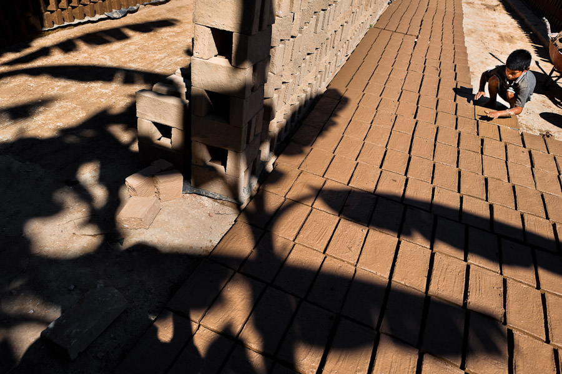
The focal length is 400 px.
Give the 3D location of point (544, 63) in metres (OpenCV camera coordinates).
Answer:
(6.03, -2.82, 9.11)

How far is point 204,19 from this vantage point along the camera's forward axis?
3.04m

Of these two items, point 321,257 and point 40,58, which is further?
point 40,58

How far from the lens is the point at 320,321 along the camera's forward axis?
2.93 meters

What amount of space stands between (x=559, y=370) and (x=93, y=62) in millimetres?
7019

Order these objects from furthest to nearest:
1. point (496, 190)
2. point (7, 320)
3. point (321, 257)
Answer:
point (496, 190) > point (321, 257) > point (7, 320)

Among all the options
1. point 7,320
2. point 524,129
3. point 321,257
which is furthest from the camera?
point 524,129

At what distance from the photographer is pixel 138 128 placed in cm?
402

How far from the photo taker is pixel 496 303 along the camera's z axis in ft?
10.6

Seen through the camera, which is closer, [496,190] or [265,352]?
[265,352]

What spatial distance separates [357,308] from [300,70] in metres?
2.89

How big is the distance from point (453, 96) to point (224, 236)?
492 cm

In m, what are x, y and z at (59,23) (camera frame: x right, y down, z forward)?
(-4.16, -3.07, 7.49)

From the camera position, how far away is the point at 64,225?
3.44 meters

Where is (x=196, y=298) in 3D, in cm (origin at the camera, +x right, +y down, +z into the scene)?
(-63, 84, 298)

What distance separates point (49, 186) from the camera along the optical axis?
3822 mm

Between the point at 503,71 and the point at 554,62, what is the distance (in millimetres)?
2073

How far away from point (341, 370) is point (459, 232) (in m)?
1.96

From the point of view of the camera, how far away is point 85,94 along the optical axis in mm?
5473

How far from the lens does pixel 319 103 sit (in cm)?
592

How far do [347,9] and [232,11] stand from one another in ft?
13.1

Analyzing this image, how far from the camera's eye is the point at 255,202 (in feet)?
13.0

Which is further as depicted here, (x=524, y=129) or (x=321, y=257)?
(x=524, y=129)
